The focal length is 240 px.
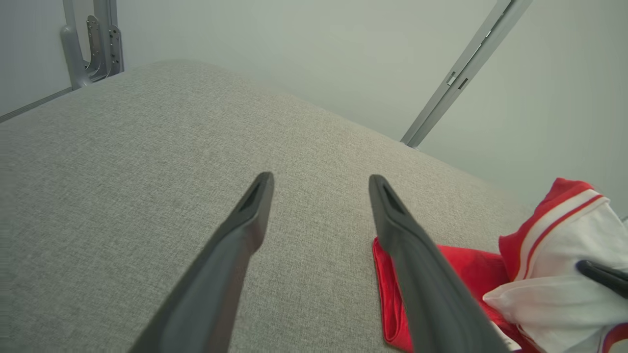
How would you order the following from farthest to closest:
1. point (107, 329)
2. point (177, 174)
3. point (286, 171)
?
point (286, 171) > point (177, 174) > point (107, 329)

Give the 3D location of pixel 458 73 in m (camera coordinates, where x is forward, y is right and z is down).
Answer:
(0.646, 0.394, -0.266)

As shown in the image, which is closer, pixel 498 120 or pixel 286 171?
pixel 286 171

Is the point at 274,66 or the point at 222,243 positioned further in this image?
the point at 274,66

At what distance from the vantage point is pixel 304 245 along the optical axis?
21.3cm

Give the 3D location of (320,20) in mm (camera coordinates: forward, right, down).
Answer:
(583, 16, -368)

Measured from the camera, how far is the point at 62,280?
0.138 m

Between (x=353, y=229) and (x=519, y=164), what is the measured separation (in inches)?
33.39

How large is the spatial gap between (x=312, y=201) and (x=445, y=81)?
24.19 inches

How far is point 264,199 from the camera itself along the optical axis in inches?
3.75

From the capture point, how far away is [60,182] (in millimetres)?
175

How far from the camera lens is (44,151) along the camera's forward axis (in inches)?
7.41

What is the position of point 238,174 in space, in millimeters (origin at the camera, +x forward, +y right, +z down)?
(243, -76, 4)

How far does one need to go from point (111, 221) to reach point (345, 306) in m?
0.188

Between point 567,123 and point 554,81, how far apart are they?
163mm

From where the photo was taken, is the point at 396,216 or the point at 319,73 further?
the point at 319,73

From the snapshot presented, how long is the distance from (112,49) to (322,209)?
79.4 cm

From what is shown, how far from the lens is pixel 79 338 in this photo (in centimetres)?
12.5

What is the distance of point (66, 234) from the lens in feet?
0.507

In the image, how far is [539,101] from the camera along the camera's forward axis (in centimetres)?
65.9

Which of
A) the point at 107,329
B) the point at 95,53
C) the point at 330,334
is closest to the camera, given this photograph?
the point at 107,329

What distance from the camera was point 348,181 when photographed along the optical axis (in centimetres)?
29.7

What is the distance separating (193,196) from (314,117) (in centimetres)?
24.1
